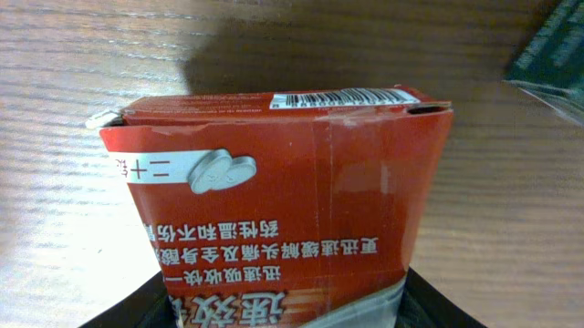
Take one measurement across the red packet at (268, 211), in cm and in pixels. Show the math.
Physical span: about 6.1 cm
Opposite edges: (142, 217), (423, 204)
Apparent span = sqrt((423 - 142)^2 + (217 - 204)^2) = 281 px
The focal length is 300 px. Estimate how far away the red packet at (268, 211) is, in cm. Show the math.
Distance from the camera = focal length * physical span / apparent span = 300 * 6.1 / 281 = 6.5 cm
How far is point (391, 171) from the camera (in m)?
0.060
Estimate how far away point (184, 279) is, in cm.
6.9
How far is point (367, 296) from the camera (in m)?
0.073
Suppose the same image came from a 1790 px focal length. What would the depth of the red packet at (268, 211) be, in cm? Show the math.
Distance from the camera = focal length * physical span / apparent span = 1790 * 6.1 / 281 = 38.9 cm
